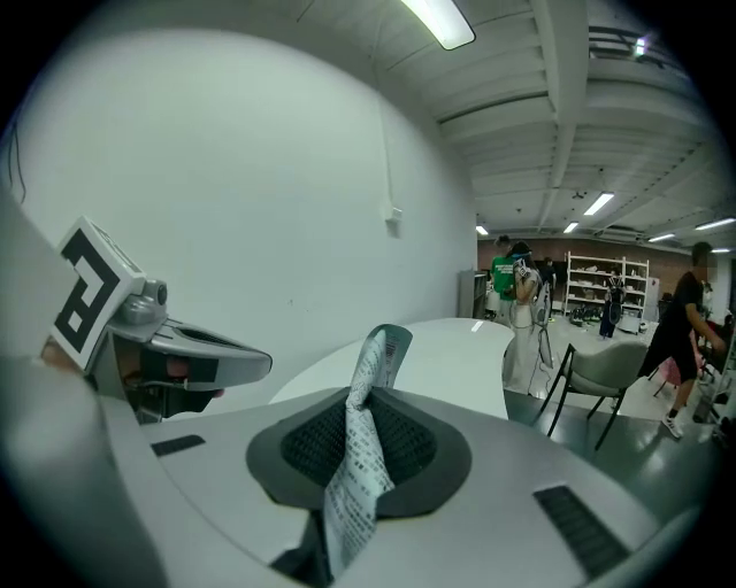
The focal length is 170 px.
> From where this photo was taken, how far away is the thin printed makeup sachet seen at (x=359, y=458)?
Approx. 74 mm.
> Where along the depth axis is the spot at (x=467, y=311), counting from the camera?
Approx. 1534 mm.
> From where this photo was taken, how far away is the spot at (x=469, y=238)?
Approx. 1799 mm.
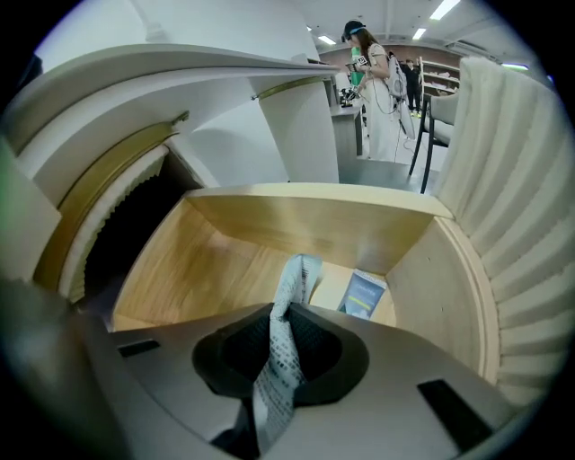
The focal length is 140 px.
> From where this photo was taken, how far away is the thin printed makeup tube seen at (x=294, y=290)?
Approx. 111 mm.
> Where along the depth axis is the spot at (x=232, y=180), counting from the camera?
Approx. 710 mm.
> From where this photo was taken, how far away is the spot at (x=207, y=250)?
Approx. 211 mm.
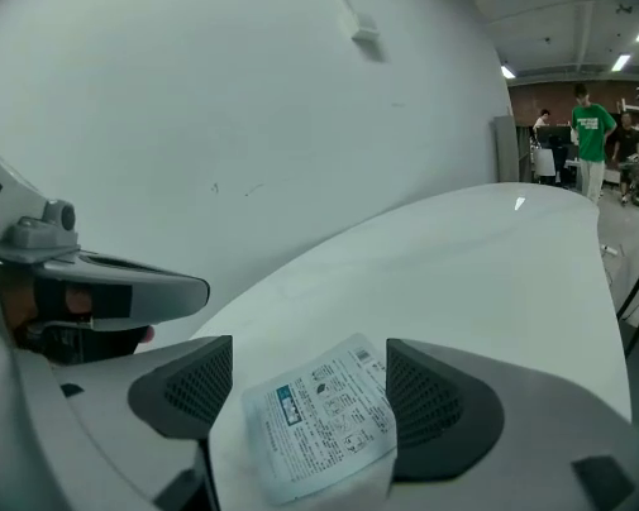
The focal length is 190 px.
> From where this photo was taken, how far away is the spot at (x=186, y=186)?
Approx. 320 mm.
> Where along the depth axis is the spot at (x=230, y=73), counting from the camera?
Approx. 284 mm.
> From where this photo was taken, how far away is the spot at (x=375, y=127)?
Approx. 478 mm.
